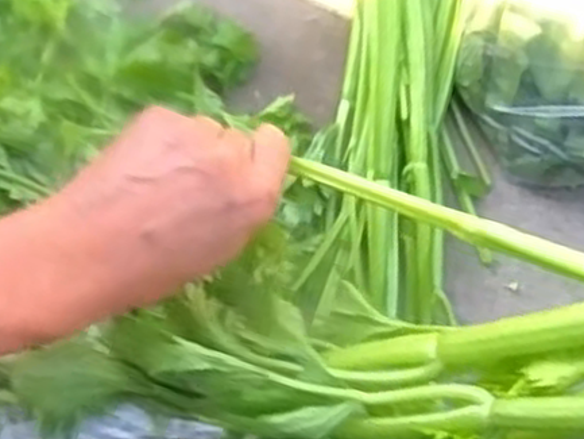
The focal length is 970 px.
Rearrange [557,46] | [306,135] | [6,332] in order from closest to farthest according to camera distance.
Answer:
1. [6,332]
2. [557,46]
3. [306,135]

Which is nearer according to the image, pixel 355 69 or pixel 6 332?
pixel 6 332

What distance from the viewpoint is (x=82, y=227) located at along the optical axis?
452mm

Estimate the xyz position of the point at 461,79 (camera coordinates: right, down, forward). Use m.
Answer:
(0.160, -0.132, 0.892)

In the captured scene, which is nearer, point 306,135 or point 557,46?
point 557,46

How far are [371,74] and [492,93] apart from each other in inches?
4.48

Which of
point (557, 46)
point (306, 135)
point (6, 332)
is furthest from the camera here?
point (306, 135)

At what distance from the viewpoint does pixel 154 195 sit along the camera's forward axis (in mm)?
459

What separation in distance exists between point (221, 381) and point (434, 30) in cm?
52.6

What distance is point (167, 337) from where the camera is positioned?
0.474 m

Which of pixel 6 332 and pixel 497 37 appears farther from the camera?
pixel 497 37

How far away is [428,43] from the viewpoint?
892 mm

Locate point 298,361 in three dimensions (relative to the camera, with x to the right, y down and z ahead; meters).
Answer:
(0.004, 0.069, 0.484)

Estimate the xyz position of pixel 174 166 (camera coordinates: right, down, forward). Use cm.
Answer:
(-5.4, -2.5, 45.8)

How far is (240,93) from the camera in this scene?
0.958 metres

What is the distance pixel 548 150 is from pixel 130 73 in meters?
0.389

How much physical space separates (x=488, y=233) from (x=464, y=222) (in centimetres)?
1.4

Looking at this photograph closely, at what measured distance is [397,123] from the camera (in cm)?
87.8

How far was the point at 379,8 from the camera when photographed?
0.884 m

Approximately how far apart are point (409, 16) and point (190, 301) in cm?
46.1

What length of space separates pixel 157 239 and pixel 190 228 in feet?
0.053

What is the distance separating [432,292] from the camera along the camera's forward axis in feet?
2.907

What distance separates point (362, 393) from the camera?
1.494 ft
